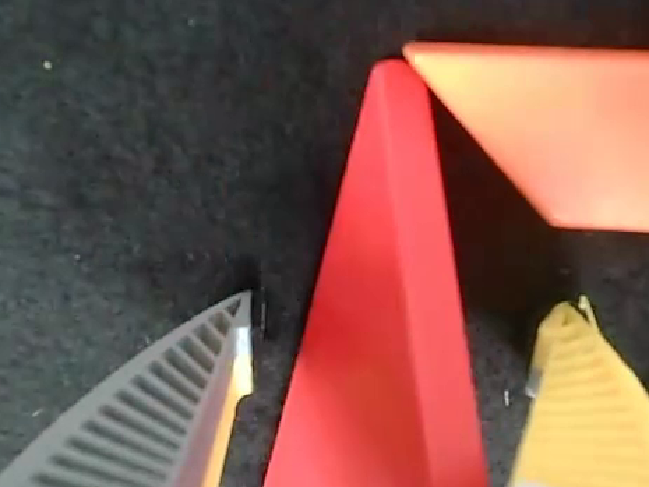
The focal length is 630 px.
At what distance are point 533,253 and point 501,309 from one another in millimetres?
15

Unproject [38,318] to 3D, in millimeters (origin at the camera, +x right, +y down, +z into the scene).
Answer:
(-71, 19, 156)

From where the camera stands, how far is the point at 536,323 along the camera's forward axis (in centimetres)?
15.1

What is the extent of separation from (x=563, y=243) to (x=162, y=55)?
0.094 meters

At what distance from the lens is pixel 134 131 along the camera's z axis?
13.3 centimetres

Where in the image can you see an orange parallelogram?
[598, 137]

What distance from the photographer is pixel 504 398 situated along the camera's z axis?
0.526 feet

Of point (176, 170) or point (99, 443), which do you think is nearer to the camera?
point (99, 443)

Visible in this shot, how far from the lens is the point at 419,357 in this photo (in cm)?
10.3

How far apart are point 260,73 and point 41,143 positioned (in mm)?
51

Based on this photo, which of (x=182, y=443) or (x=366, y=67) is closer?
(x=182, y=443)

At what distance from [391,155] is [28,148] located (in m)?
0.080

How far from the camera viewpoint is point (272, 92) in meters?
0.129

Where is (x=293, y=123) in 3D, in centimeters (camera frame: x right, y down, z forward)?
(-0.6, -2.5, 13.2)

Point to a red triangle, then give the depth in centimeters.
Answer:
[378, 346], 11.4 centimeters

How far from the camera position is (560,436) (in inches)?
3.76

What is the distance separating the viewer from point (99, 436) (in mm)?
90

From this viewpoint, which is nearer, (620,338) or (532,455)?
(532,455)

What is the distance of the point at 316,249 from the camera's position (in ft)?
0.477
